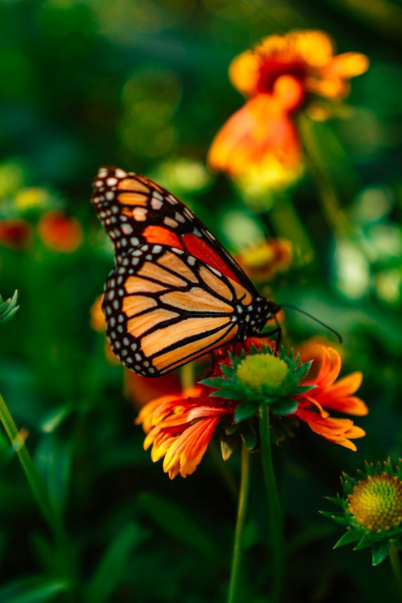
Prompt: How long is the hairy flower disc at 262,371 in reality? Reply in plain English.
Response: Probably 0.4 inches.

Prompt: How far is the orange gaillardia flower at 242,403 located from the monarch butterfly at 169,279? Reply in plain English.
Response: About 2.3 inches apart.

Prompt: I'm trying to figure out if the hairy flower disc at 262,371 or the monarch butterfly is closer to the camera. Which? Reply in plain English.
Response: The hairy flower disc is closer to the camera.

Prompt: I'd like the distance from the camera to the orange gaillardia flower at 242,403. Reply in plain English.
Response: About 6.7 inches.

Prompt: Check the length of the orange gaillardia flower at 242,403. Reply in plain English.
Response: Probably 1.9 inches.

